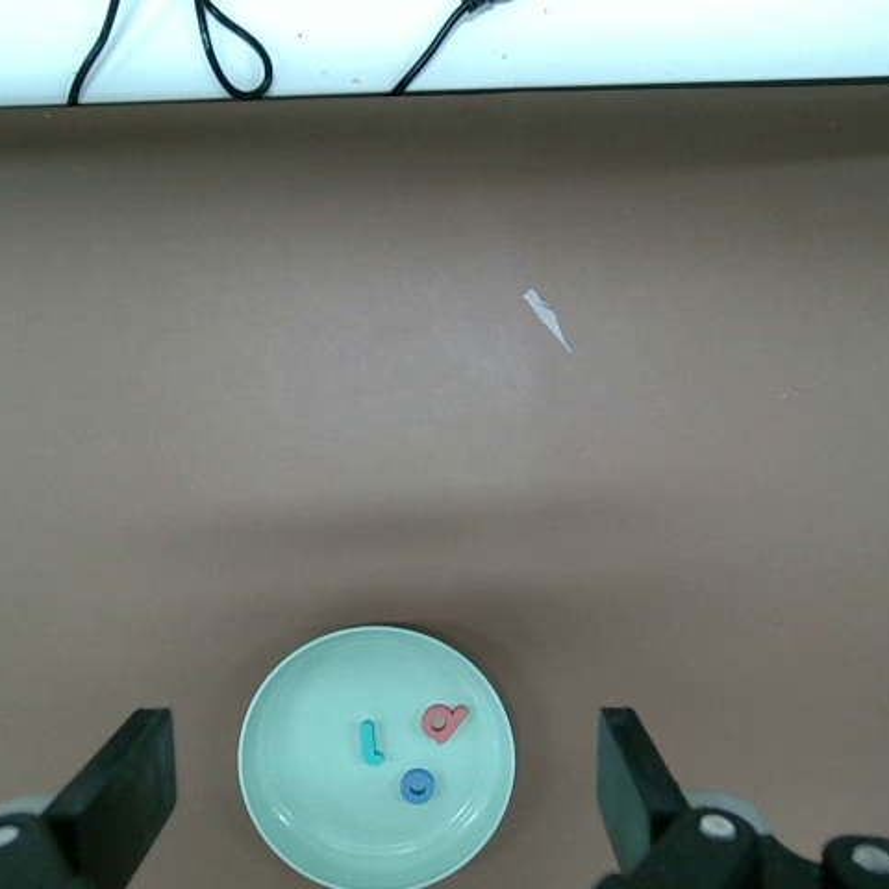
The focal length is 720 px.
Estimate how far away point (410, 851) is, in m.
0.53
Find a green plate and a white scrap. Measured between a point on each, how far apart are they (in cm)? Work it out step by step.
Green plate: pixel (373, 708), depth ≈ 52.8 cm
White scrap: pixel (532, 297), depth ≈ 52.7 cm
Difference across the image ≈ 32.4 cm
Depth difference = 52.8 - 52.7 = 0.1 cm
Straight-line distance = √(difference across the image² + depth difference²) = √(32.4² + 0.1²) = 32.4 cm
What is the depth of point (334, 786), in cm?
52.9
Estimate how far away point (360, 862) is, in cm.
52.4
